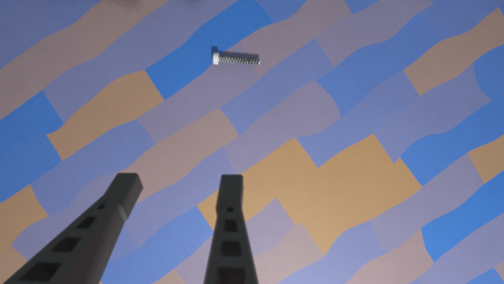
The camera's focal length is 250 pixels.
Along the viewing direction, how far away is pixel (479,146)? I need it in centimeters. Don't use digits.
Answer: Twenty-two centimetres.
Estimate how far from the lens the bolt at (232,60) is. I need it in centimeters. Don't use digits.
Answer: Twenty-one centimetres.
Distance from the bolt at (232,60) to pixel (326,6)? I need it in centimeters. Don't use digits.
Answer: Nine centimetres.
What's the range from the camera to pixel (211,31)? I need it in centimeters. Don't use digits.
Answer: Twenty-two centimetres.
